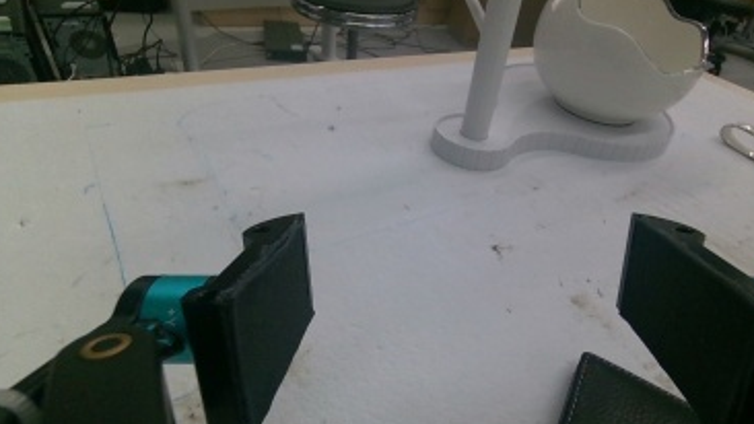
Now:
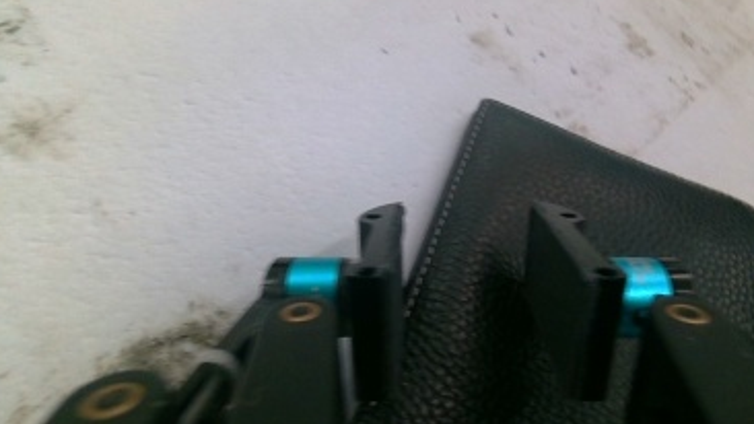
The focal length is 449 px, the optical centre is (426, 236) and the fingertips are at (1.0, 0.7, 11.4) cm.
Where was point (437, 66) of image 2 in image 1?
[548, 323]
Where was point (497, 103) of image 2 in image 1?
[595, 356]
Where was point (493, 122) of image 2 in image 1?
[593, 373]
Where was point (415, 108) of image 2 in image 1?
[533, 358]
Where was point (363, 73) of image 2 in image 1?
[494, 328]
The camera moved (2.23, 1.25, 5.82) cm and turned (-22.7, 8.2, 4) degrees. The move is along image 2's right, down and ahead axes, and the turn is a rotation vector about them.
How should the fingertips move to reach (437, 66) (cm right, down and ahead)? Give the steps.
In image 1: (548, 323)
Lens distortion: small
With the camera's turn undone = (548, 323) rotated by (22.7, -8.2, -4) degrees = (480, 136)
Parallax in y = 136 − 66 = 70 px
Pixels from centre = 136 − 236 = -100 px
Depth = (focal length × move down − pixels from centre × move ahead) / parallax = (449 × 1.25 − (-100) × 5.82) / 70 = (561.25 − (-582)) / 70 = 1143.25 / 70 = 16.3 cm
Right of the camera = (x − centre x) × depth / focal length = (437 − 426) × 16.3 / 449 = 0.4 cm
Down from the camera = (y − centre y) × depth / focal length = (66 − 236) × 16.3 / 449 = -6.2 cm
From the fingertips = (right, down, depth) − fingertips = (0.4, -6.2, 16.3) − (1.0, 0.7, 11.4) = (-0.6, -6.9, 4.9) cm
Between the fingers? no
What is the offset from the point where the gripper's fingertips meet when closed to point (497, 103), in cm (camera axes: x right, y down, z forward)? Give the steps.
In image 1: (595, 356)
Lens distortion: small
With the camera's turn undone = (595, 356) rotated by (22.7, -8.2, -4) degrees = (523, 165)
Parallax in y = 165 − 103 = 62 px
Pixels from centre = 165 − 236 = -71 px
Depth = (focal length × move down − pixels from centre × move ahead) / parallax = (449 × 1.25 − (-71) × 5.82) / 62 = (561.25 − (-413.22)) / 62 = 974.47 / 62 = 15.7 cm
Right of the camera = (x − centre x) × depth / focal length = (497 − 426) × 15.7 / 449 = 2.5 cm
Down from the camera = (y − centre y) × depth / focal length = (103 − 236) × 15.7 / 449 = -4.7 cm
From the fingertips = (right, down, depth) − fingertips = (2.5, -4.7, 15.7) − (1.0, 0.7, 11.4) = (1.5, -5.4, 4.3) cm
Between the fingers? no
